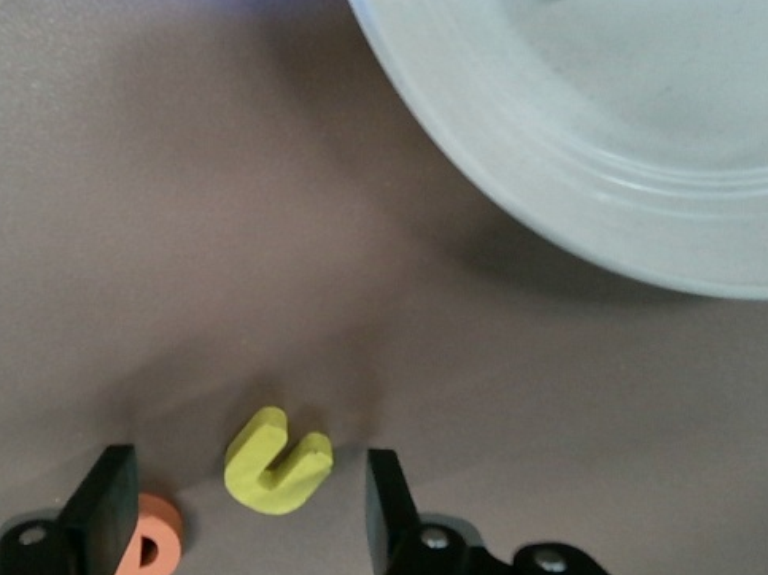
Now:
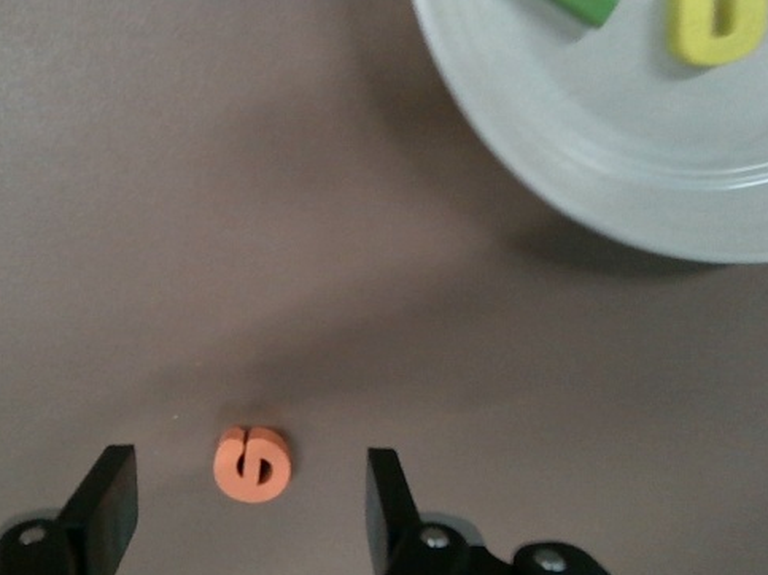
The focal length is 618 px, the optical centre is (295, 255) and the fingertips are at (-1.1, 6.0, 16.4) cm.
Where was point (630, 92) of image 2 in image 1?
[635, 66]
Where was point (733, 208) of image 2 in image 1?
[747, 221]
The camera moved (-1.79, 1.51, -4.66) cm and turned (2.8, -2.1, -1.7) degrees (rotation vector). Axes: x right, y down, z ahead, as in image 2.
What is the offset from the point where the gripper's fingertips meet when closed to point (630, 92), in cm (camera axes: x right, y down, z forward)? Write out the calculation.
Match in image 1: (635, 66)
Lens distortion: small
Corrected for the turn = (635, 66) rotated by (-2.8, 2.1, 1.7) degrees = (665, 105)
Shift in x = 665 - 630 = 35 px
Pixels from centre = 665 - 295 = 370 px
Depth = (focal length × move right - pixels from centre × move ahead) / shift = (618 × (-1.79) - 370 × (-4.66)) / 35 = (-1106.22 - (-1724.2)) / 35 = 617.98 / 35 = 17.7 cm
Right of the camera ≈ 9.8 cm
Down from the camera ≈ -4.7 cm
Offset = (right, down, depth) - fingertips = (9.8, -4.7, 17.7) - (-1.1, 6.0, 16.4) = (10.9, -10.7, 1.3) cm
Between the fingers? no
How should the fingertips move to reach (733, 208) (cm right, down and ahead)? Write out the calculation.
Match in image 1: (747, 221)
Lens distortion: small
Corrected for the turn = (747, 221) rotated by (-2.8, 2.1, 1.7) degrees = (783, 265)
Shift in y = 265 - 208 = 57 px
Pixels from centre = 265 - 255 = 10 px
Depth = (focal length × move down - pixels from centre × move ahead) / shift = (618 × 1.51 - 10 × (-4.66)) / 57 = (933.18 - (-46.6)) / 57 = 979.78 / 57 = 17.2 cm
Right of the camera ≈ 12.4 cm
Down from the camera ≈ -1.3 cm
Offset = (right, down, depth) - fingertips = (12.4, -1.3, 17.2) - (-1.1, 6.0, 16.4) = (13.5, -7.3, 0.8) cm
Between the fingers? no
